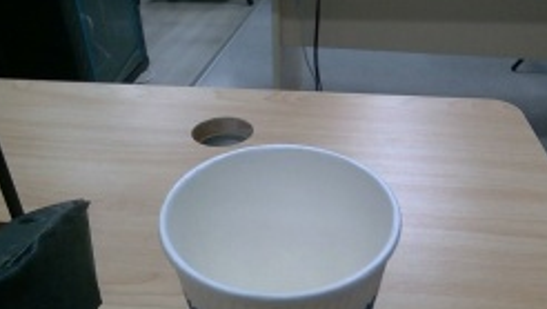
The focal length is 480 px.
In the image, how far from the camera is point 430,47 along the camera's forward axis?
1461mm

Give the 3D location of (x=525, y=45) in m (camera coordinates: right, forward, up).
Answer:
(0.741, 1.408, 0.318)

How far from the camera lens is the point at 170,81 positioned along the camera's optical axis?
2.180 meters

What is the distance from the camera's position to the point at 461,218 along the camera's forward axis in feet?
0.956

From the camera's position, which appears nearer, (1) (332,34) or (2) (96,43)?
(1) (332,34)

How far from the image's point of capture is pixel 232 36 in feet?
8.796

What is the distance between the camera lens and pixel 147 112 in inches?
16.83

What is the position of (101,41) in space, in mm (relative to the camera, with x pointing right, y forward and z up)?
(-603, 1750, 396)

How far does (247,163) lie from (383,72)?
2.092 metres

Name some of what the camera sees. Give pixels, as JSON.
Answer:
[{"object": "cup", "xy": [281, 290]}]

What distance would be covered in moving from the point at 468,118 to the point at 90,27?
154.0 centimetres

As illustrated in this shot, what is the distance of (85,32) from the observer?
5.358ft

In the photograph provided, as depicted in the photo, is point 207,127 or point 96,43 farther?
point 96,43

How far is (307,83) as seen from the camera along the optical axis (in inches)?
70.75

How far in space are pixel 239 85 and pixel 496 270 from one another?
1.920 meters

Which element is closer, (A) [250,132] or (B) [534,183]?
(B) [534,183]

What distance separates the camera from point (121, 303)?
0.242 meters

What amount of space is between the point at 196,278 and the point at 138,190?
206mm
